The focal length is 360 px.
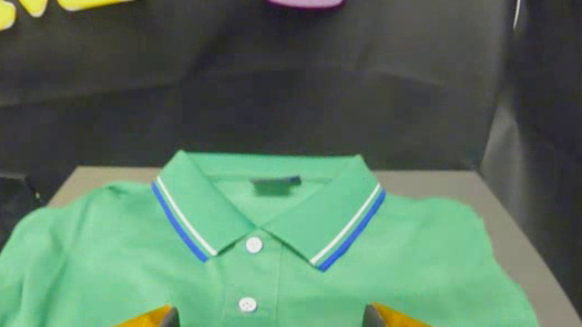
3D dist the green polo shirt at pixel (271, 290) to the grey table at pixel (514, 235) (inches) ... 6.3
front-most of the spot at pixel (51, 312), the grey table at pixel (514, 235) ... spot at pixel (51, 312)
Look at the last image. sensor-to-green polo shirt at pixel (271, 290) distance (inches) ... 6.1
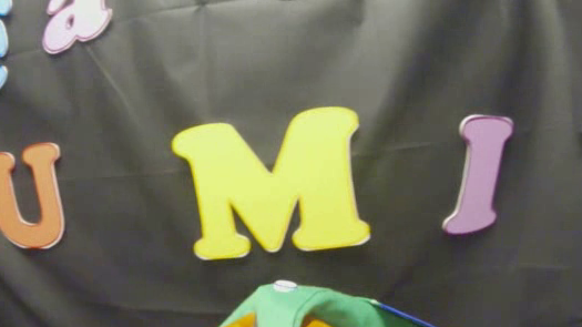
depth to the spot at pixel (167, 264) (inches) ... 28.3
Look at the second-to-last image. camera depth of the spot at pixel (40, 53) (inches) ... 19.2
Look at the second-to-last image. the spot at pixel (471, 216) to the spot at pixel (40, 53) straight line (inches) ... 26.6
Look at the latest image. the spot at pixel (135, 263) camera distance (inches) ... 28.4
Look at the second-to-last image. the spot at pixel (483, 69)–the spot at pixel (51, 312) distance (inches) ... 25.9
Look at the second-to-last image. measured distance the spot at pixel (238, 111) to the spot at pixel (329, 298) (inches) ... 20.6
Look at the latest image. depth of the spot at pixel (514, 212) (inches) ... 26.9
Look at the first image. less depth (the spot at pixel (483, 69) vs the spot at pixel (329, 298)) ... spot at pixel (329, 298)
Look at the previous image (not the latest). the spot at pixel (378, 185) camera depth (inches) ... 9.1
